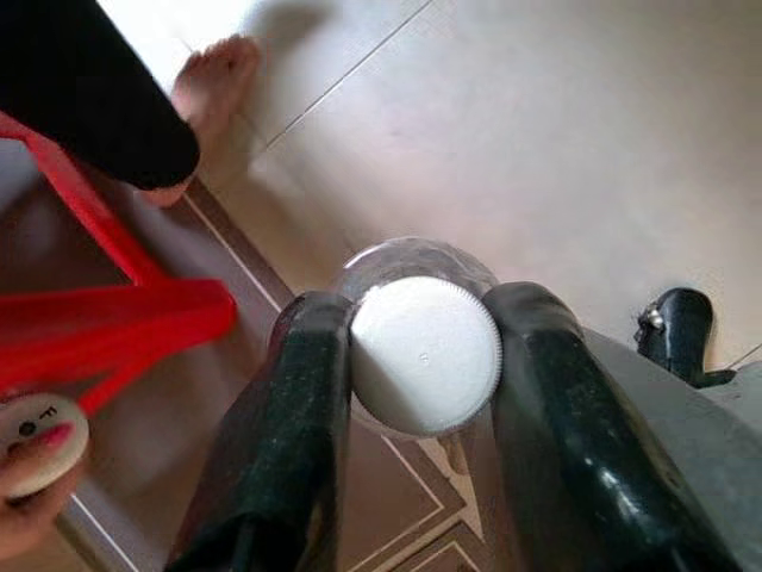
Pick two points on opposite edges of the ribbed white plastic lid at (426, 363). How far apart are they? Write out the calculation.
Actual size ≈ 2.7 cm
Endpoints: (426, 277), (426, 435)
Apparent size = 435 − 277 = 158 px
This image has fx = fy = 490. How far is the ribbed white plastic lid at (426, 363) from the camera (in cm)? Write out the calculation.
Distance from the camera = focal length × actual size ÷ apparent size = 490 × 2.7 ÷ 158 = 8.4 cm
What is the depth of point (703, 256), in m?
0.62
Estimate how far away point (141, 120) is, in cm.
42.7
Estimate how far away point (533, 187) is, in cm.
60.8
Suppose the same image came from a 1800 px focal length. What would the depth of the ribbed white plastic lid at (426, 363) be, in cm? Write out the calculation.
Distance from the camera = focal length × actual size ÷ apparent size = 1800 × 2.7 ÷ 158 = 30.8 cm
